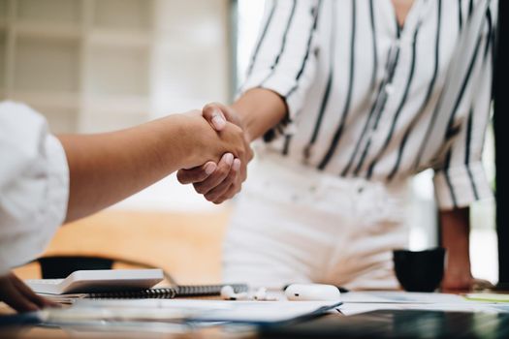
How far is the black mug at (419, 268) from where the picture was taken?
1298 millimeters.
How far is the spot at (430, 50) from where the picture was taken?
1473 millimeters.
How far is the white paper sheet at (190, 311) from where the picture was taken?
834 millimeters.
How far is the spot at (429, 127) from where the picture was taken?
1492 millimeters.
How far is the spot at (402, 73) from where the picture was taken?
1481 millimeters.
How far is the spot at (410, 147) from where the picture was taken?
1488 millimeters.
